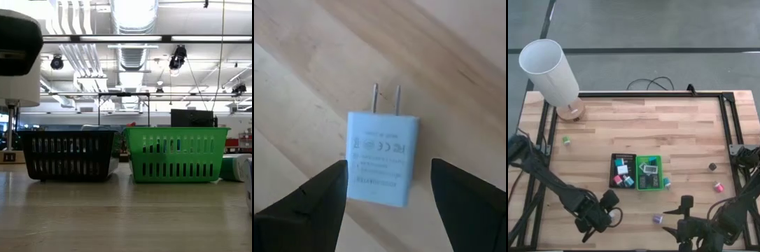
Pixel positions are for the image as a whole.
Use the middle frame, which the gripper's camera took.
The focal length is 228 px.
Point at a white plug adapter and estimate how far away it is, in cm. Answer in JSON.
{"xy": [382, 157], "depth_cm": 11.4}
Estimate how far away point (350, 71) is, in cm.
13.7
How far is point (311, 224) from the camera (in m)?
0.06
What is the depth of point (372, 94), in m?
0.14
